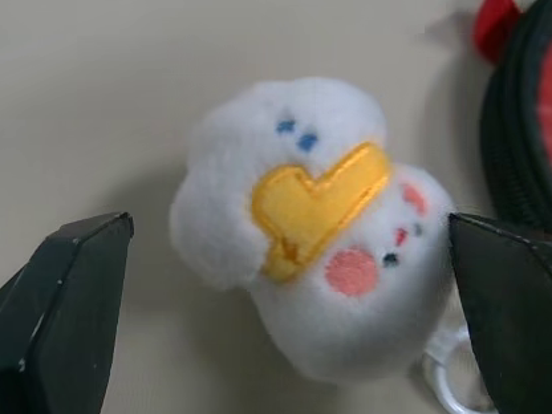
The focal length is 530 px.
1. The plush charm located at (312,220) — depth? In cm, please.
I'd estimate 9.9 cm.
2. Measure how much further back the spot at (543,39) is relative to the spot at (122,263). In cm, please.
Looks like 6.0 cm.
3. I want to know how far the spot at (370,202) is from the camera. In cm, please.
It's about 10.3 cm away.
